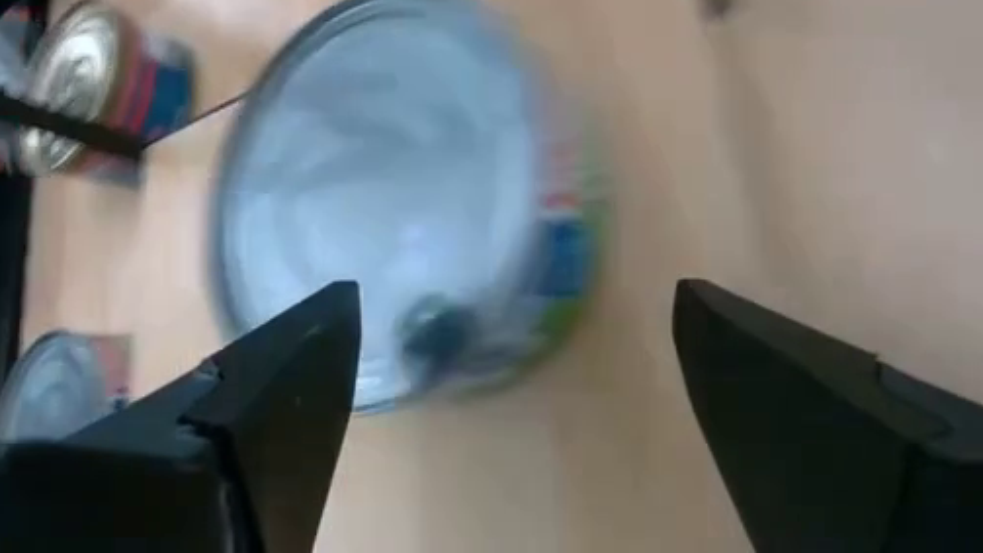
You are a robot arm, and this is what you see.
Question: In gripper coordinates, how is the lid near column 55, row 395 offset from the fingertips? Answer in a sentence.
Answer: Seen from the gripper's frame, the fingertips reach the lid near column 55, row 395 by moving 17.4 centimetres left, 11.1 centimetres down and 12.0 centimetres forward.

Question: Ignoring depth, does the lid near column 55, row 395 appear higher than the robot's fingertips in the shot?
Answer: No.

